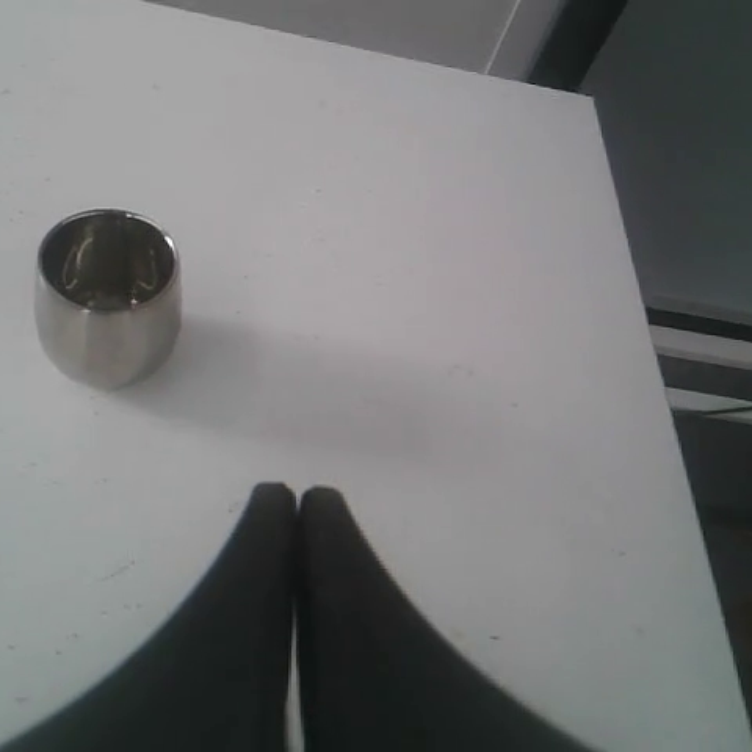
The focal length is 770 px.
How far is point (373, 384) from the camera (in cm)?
45.4
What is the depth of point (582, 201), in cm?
58.7
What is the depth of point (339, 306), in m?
0.486
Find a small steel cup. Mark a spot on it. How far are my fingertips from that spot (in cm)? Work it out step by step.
Where the fingertips would meet: pixel (295, 548), depth ≈ 12.0 cm
Small steel cup: pixel (104, 254), depth ≈ 40.9 cm
Ahead = object depth - fingertip depth = 40.9 - 12.0 = 28.9 cm
Right of the fingertips ≈ -10.2 cm
Down from the fingertips ≈ -7.9 cm
Total distance = √(ahead² + right² + down²) = √(28.9² + (-10.2)² + (-7.9)²) = 31.6 cm
